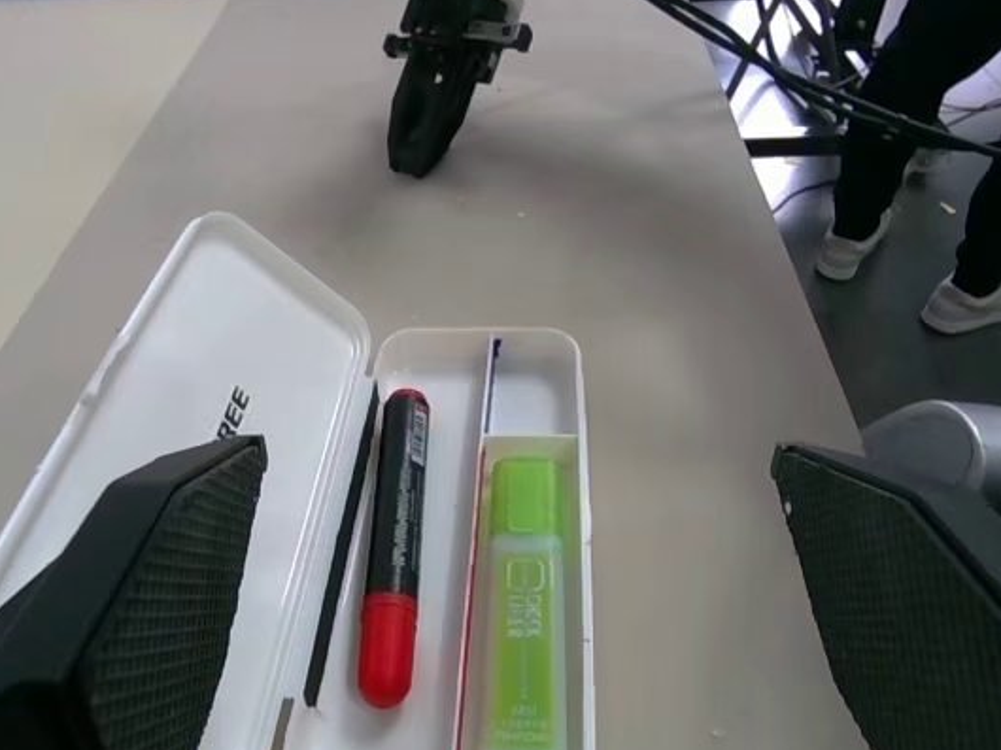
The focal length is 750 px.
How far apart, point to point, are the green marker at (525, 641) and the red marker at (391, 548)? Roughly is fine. Around 0.05 m
